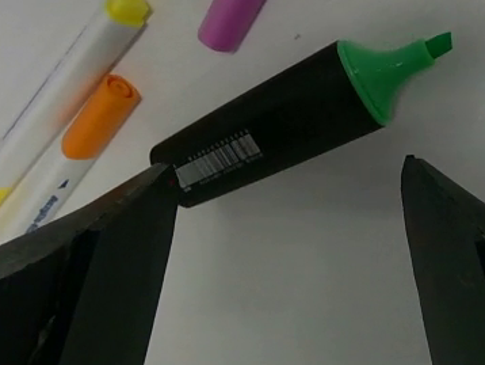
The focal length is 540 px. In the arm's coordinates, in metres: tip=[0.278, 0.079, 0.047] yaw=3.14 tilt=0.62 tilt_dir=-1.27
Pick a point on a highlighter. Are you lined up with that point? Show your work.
Highlighter: pixel (336, 97)
Going straight down, the gripper lands at: (295, 163)
Offset right in the picture ≈ 0.012 m
Offset up in the picture ≈ 0.022 m
Picture right, in the arm's axes = (cos(yaw), sin(yaw)) = (cos(3.14), sin(3.14)) = (-1.000, 0.002)
Picture up, in the arm's axes = (-sin(yaw), cos(yaw)) = (-0.002, -1.000)
Move = offset right * picture right + offset up * picture up = 0.012 * (-1.000, 0.002) + 0.022 * (-0.002, -1.000) = (-0.012, -0.022) m
Target = tip + move = (0.278, 0.079) + (-0.012, -0.022) = (0.266, 0.057) m
Length of the move = sqrt((-0.012)^2 + (-0.022)^2) = 0.025 m
Lined up (within 0.02 m)? 0.025 >= 0.02, so no
